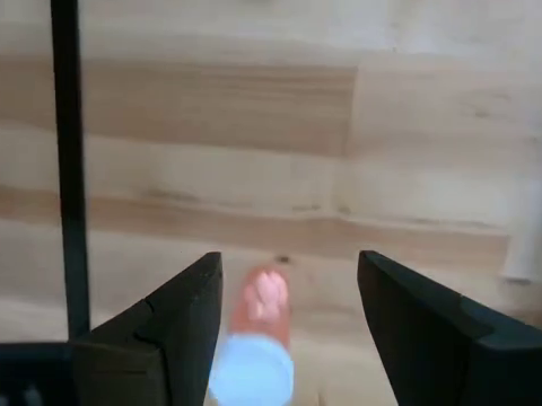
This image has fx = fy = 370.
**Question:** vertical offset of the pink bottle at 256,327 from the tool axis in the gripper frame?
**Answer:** 2.8 cm down.

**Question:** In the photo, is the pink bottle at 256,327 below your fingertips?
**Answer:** Yes.

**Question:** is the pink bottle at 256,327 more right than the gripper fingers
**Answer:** no

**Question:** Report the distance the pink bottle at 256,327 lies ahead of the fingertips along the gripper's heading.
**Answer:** 0.7 cm forward.

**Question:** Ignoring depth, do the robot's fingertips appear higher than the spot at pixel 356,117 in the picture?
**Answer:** No.

